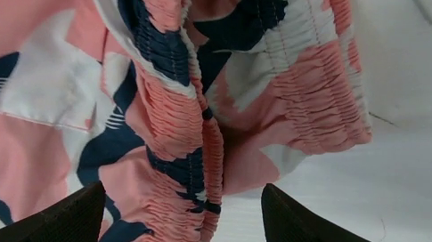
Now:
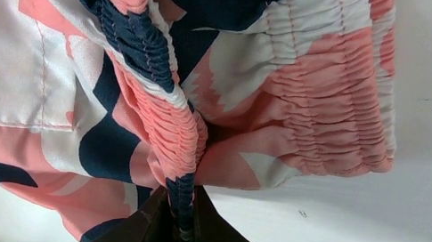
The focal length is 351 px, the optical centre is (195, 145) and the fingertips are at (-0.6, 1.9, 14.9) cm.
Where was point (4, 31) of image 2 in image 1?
[49, 55]
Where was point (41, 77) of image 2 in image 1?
[70, 91]
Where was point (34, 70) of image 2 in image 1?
[66, 85]
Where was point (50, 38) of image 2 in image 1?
[83, 63]
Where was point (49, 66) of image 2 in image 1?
[78, 83]
